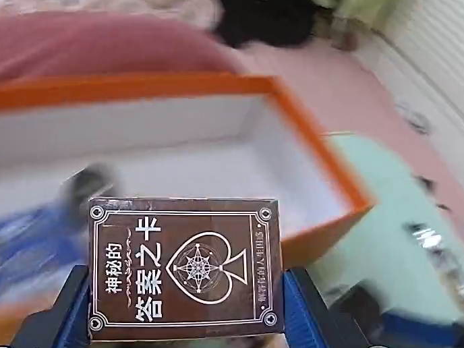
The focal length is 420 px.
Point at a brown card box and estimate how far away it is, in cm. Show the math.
Position in the image: (175, 268)
Opposite edges: (91, 269), (281, 269)
Apparent size = 281 - 91 = 190 px
Real size: about 5.1 cm
Distance = focal length * real size / apparent size = 420 * 5.1 / 190 = 11.3 cm
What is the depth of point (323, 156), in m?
0.277
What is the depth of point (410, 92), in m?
0.978
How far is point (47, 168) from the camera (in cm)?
26.8
